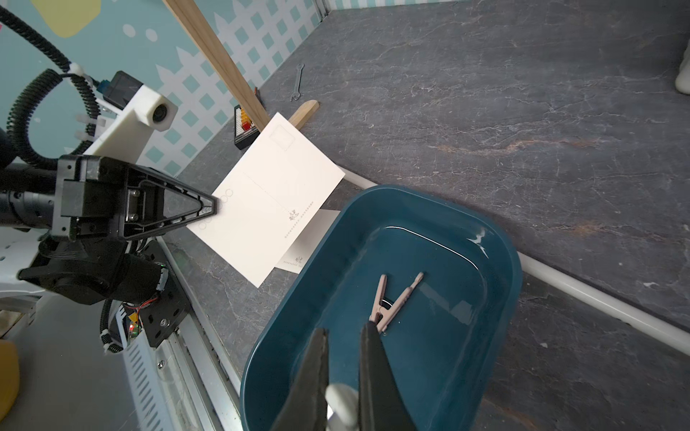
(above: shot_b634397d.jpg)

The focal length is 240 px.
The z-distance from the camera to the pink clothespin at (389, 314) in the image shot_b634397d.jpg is 10 in.
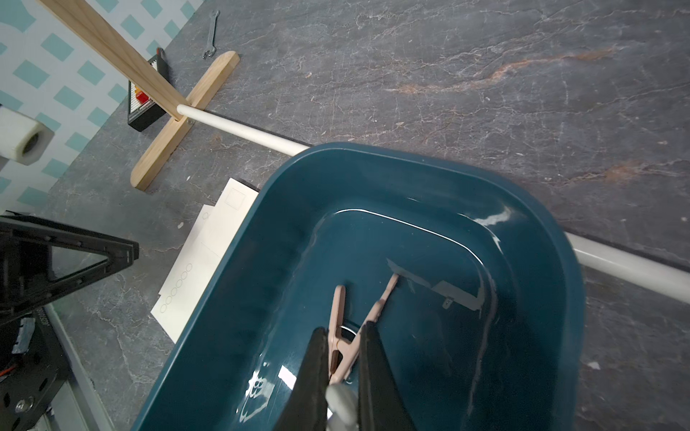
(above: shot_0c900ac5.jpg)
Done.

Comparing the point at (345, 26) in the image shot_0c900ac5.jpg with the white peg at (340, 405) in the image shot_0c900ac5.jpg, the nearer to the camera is the white peg at (340, 405) in the image shot_0c900ac5.jpg.
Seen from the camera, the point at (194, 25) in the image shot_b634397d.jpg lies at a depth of 12 in.
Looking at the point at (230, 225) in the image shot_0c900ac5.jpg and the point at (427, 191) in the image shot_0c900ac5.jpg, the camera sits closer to the point at (427, 191) in the image shot_0c900ac5.jpg.
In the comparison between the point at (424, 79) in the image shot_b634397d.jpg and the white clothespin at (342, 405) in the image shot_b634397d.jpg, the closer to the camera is the white clothespin at (342, 405) in the image shot_b634397d.jpg.
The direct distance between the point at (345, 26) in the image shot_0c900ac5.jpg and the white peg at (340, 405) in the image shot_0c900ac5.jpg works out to 14 in.
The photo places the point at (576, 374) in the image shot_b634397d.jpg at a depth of 7 in.
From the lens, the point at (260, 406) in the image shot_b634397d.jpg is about 9 in away.
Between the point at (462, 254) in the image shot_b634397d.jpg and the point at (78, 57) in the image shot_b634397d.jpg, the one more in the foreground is the point at (462, 254) in the image shot_b634397d.jpg.
